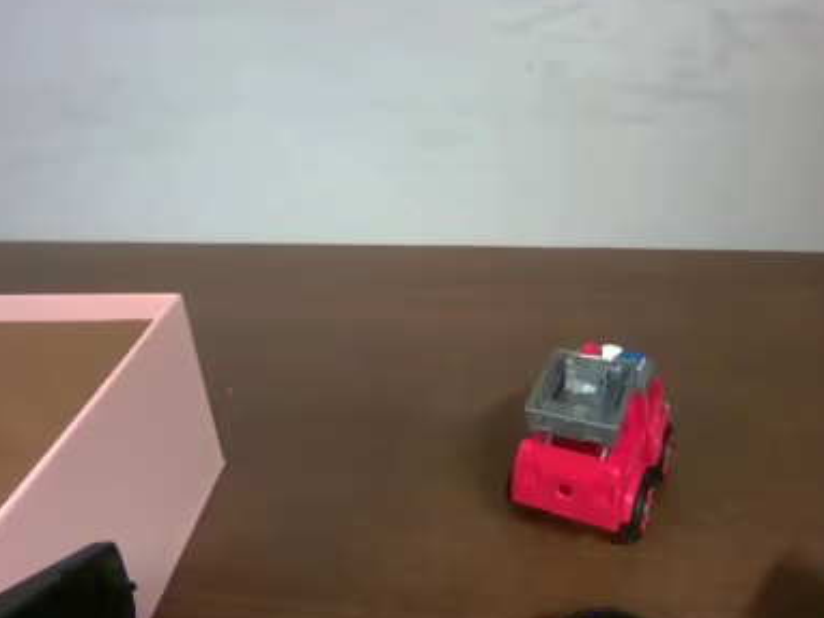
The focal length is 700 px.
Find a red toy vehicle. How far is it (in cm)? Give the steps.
Location: (594, 455)
Edge pixels: (568, 517), (629, 354)
Size in pixels = √((629 − 568)² + (517 − 354)²) = 174 px
Actual size ≈ 7.8 cm
Distance from the camera = focal length × actual size / size in pixels = 700 × 7.8 / 174 = 31.4 cm
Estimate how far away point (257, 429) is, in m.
0.40
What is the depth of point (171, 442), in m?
0.31
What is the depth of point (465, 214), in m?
0.62
